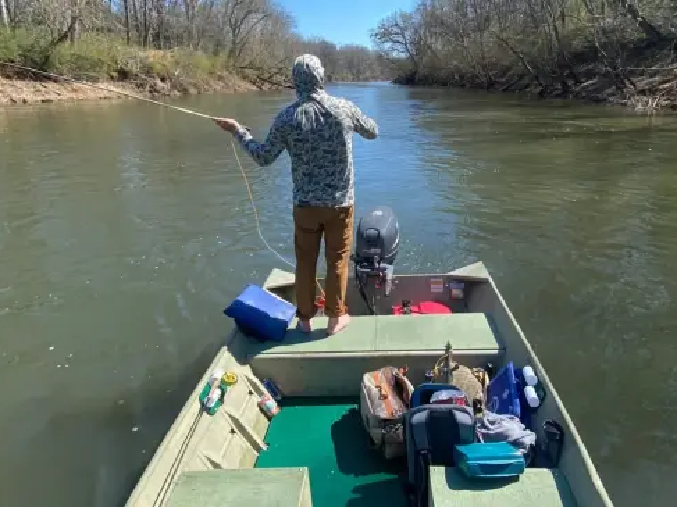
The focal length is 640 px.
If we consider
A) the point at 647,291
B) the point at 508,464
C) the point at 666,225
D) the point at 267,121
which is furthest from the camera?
the point at 267,121

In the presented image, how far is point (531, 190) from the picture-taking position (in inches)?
503

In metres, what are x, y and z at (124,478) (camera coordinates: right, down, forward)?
(-1.47, 1.55, 4.50)

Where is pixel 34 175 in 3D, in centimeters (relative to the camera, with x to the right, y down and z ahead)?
(-662, -169, 1430)

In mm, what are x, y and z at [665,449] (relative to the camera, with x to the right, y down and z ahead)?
(2418, 1451, 4676)

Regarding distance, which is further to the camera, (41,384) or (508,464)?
(41,384)

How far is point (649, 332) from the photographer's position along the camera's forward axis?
6444mm

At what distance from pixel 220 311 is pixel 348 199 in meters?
3.16

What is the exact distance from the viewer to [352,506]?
3672 millimetres

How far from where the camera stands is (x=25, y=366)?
6.11 meters

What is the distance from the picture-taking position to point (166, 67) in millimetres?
44983

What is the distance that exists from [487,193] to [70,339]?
8.51 metres

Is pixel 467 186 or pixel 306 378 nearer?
pixel 306 378

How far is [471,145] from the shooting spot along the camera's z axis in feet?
62.6

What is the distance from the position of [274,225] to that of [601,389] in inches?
250

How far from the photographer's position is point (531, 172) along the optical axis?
573 inches

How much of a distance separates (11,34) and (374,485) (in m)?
36.9

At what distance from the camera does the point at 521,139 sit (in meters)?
20.0

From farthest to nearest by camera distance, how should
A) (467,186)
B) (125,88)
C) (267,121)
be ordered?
(125,88) → (267,121) → (467,186)

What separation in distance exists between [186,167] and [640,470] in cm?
1303

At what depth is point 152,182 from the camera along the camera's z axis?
13.8 meters

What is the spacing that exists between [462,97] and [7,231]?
37527mm

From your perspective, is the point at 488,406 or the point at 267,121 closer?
the point at 488,406
